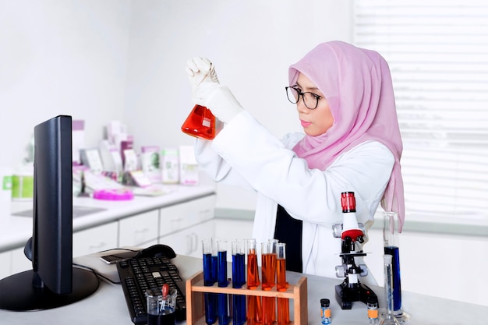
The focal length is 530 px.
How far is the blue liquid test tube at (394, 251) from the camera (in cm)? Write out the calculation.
Opposite edges: (387, 211), (401, 322)
True size ≈ 22.8 cm
Size in pixels = √((401 - 387)² + (322 - 211)²) = 112 px
Distance from the camera = focal length × true size / size in pixels = 530 × 22.8 / 112 = 107.9 cm
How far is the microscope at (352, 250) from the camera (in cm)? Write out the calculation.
Opposite edges: (343, 192), (364, 304)
True size ≈ 24.4 cm
Size in pixels = √((364 - 343)² + (304 - 192)²) = 114 px
Distance from the camera = focal length × true size / size in pixels = 530 × 24.4 / 114 = 113.4 cm
